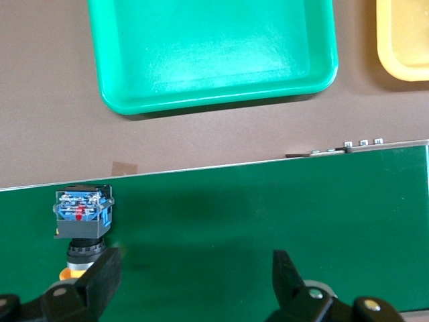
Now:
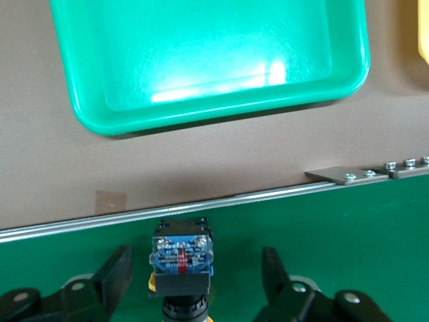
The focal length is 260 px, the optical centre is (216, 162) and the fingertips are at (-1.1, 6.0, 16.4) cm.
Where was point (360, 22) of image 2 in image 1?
[330, 34]
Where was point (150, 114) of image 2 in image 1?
[160, 99]
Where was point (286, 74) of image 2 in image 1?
[272, 73]
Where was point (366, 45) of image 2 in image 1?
[335, 52]
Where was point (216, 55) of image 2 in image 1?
[216, 56]
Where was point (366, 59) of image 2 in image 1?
[335, 62]
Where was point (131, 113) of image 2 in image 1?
[145, 98]
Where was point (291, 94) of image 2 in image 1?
[275, 88]
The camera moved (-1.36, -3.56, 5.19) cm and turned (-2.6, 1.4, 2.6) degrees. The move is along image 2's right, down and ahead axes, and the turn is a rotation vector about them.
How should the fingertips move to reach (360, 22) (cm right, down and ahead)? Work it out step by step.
Same point in image 1: (330, 34)
Lens distortion: small
Without the rotation = (330, 34) rotated by (2.6, -1.4, -2.6) degrees = (319, 15)
Disparity in x = 319 − 360 = -41 px
Pixels from centre = 319 − 216 = 103 px
Depth = (focal length × move right − pixels from centre × move ahead) ÷ disparity = (260 × (-1.36) − 103 × 5.19) ÷ (-41) = (-353.6 − 534.57) ÷ (-41) = -888.17 ÷ (-41) = 21.7 cm
Right of the camera ≈ 12.2 cm
Down from the camera ≈ -11.8 cm
Offset = (right, down, depth) − fingertips = (12.2, -11.8, 21.7) − (-1.1, 6.0, 16.4) = (13.3, -17.8, 5.3) cm
If I closed now, would that point be between the fingertips? no
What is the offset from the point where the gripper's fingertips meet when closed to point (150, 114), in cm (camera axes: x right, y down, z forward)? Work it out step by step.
Same point in image 1: (160, 99)
Lens distortion: small
Without the rotation = (160, 99) rotated by (2.6, -1.4, -2.6) degrees = (149, 89)
Disparity in y = 89 − 114 = -25 px
Pixels from centre = 89 − 162 = -73 px
Depth = (focal length × move down − pixels from centre × move ahead) ÷ disparity = (260 × (-3.56) − (-73) × 5.19) ÷ (-25) = (-925.6 − (-378.87)) ÷ (-25) = -546.73 ÷ (-25) = 21.9 cm
Right of the camera = (x − centre x) × depth ÷ focal length = (150 − 216) × 21.9 ÷ 260 = -5.6 cm
Down from the camera = (y − centre y) × depth ÷ focal length = (114 − 162) × 21.9 ÷ 260 = -4.0 cm
Offset = (right, down, depth) − fingertips = (-5.6, -4.0, 21.9) − (-1.1, 6.0, 16.4) = (-4.5, -10.0, 5.5) cm
If I closed now, would that point be between the fingertips? no
